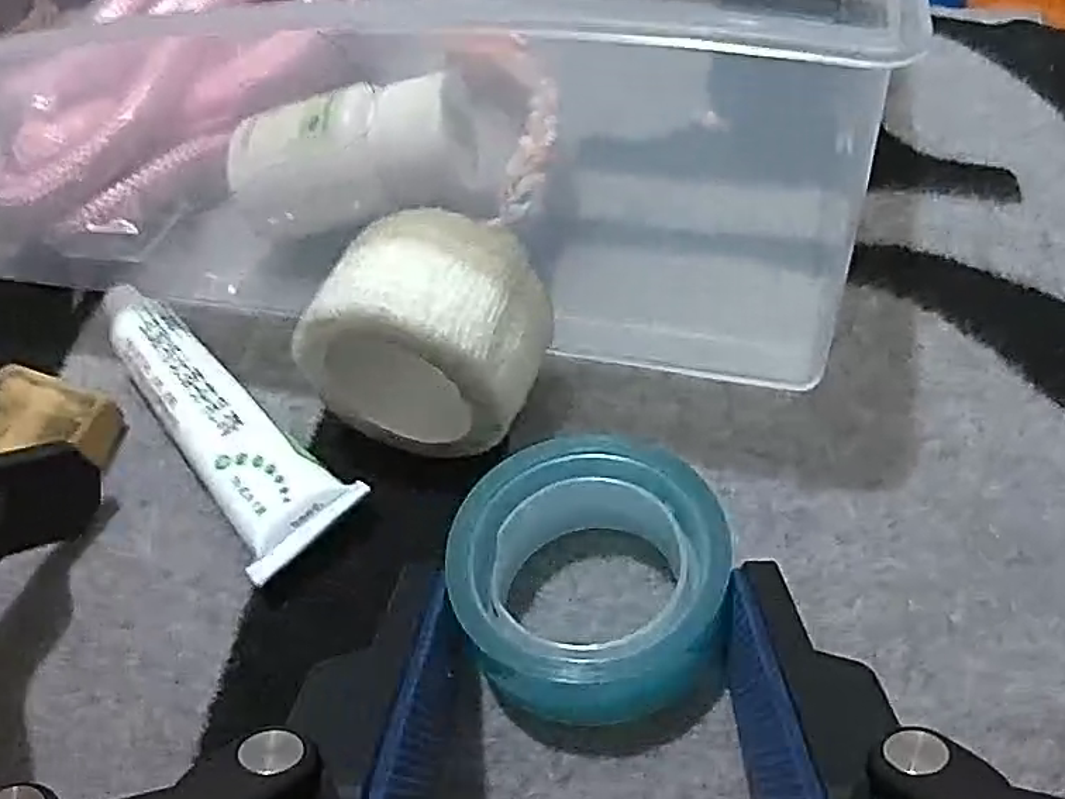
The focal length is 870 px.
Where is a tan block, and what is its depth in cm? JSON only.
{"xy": [30, 412], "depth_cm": 15.5}
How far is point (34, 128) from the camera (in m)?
0.143
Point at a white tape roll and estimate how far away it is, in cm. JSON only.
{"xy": [424, 334], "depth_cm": 12.4}
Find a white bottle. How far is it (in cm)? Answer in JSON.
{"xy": [347, 151], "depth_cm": 13.1}
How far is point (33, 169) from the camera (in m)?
0.154
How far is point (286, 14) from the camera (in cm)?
11.2
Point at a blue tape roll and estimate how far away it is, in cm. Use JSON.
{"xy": [586, 581], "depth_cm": 13.2}
